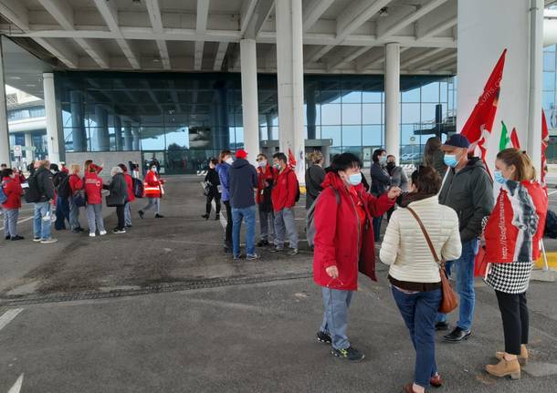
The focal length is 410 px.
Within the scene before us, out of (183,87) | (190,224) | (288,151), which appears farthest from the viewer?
(183,87)

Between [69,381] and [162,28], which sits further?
[162,28]

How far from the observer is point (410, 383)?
10.7ft

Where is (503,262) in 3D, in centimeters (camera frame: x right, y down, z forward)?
(176, 52, 324)

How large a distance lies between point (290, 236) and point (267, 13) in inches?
649

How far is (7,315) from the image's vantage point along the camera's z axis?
493cm

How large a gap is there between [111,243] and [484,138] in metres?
7.62

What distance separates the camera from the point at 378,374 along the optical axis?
343 cm

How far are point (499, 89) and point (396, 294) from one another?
4253 millimetres

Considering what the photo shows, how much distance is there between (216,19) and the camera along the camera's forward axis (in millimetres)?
23219

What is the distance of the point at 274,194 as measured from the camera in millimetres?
7820

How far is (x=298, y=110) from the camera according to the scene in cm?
1934

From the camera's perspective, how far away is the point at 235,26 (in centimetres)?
2355

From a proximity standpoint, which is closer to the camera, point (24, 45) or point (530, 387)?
point (530, 387)

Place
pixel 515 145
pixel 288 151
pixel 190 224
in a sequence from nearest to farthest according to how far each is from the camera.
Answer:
pixel 515 145 < pixel 190 224 < pixel 288 151

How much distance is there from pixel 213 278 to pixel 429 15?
23.2 metres

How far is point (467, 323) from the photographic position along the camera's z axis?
399cm

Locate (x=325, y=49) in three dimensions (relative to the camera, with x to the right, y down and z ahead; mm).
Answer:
(3167, -9900, 27844)

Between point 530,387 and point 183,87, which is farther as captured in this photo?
point 183,87

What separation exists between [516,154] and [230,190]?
4819mm

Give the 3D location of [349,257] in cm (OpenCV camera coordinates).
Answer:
(60, 52, 351)

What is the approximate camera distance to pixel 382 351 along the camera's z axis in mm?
3828

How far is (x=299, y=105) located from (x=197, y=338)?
16273 mm
